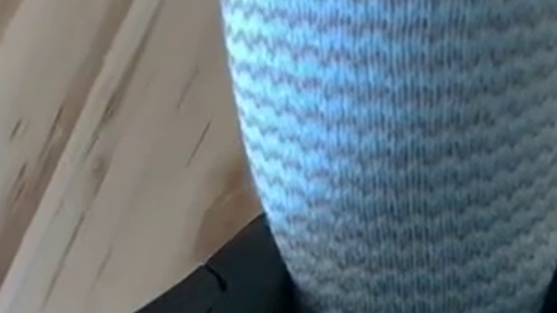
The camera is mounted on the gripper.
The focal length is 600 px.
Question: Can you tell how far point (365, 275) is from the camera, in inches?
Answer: 2.7 inches

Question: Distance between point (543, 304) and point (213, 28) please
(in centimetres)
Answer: 15.9 centimetres

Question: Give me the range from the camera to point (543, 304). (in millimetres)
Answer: 75 millimetres

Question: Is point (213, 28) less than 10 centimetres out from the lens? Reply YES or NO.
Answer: NO

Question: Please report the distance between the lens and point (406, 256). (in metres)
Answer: 0.067 metres

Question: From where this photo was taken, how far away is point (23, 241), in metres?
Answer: 0.215 metres

